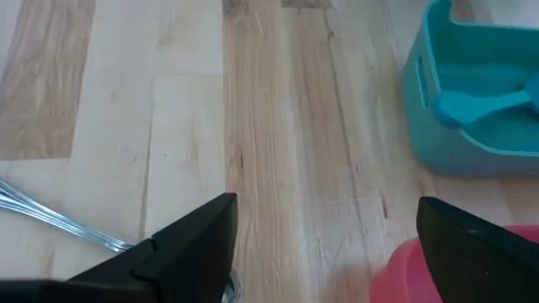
[request] Which direction should a lid resting on the metal spoon seen at (10, 204) be shifted in the image to cover the scoop seen at (505, 104) instead, right or left?
[reply] right
[request] With pixel x growing to the right, is the metal spoon seen at (10, 204)'s x-coordinate smaller or larger than the gripper's in the camera image?
[reply] smaller
